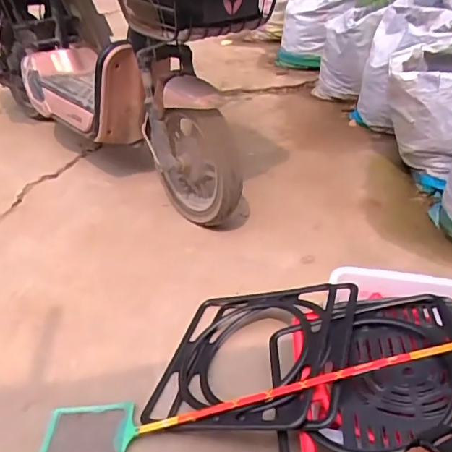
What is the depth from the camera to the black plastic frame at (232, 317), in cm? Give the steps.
Edge pixels: (141, 421), (356, 287)
Real size across the view ≈ 48.8 cm
Apparent size = √((356 - 141)² + (421 - 287)²) = 253 px
Focal length ≈ 510 px
Depth = focal length · real size / apparent size = 510 · 48.8 / 253 = 98.4 cm
